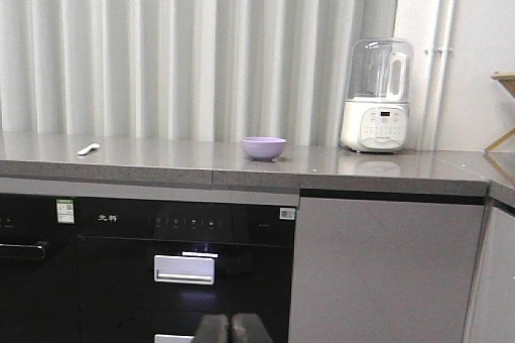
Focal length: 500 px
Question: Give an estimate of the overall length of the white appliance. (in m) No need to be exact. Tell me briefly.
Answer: around 0.4 meters

